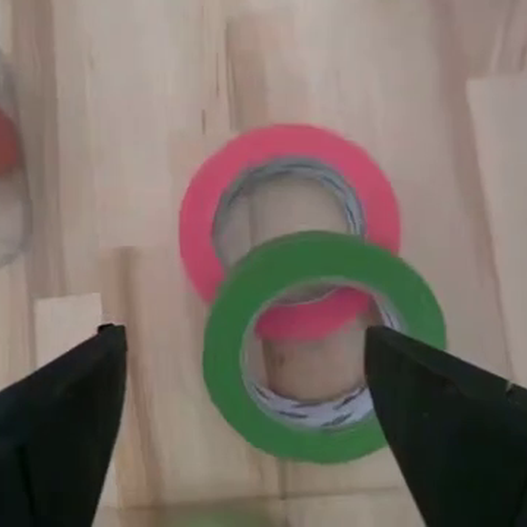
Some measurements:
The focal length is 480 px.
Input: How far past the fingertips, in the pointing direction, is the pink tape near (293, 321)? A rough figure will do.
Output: That'd be 13 cm.
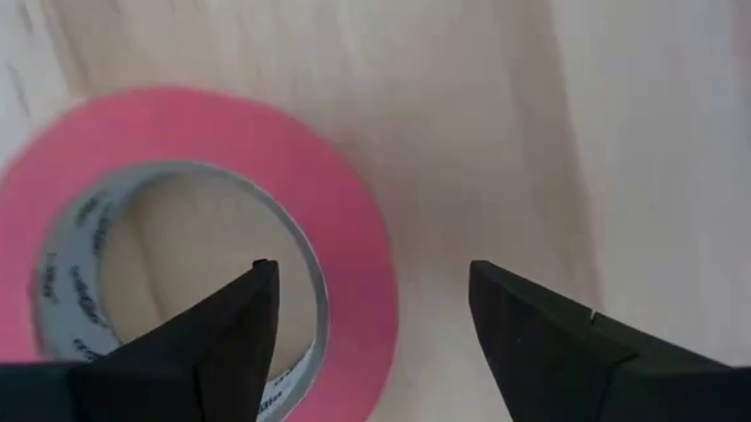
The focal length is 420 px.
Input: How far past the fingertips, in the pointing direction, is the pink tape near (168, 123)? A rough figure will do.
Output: That'd be 1 cm.
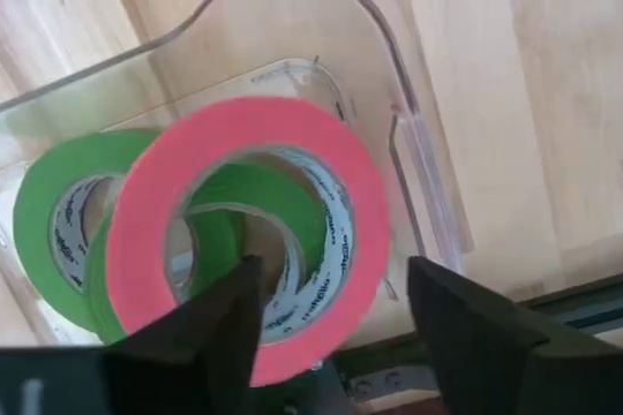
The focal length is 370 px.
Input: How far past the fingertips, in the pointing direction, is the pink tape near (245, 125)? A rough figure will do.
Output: That'd be 5 cm.
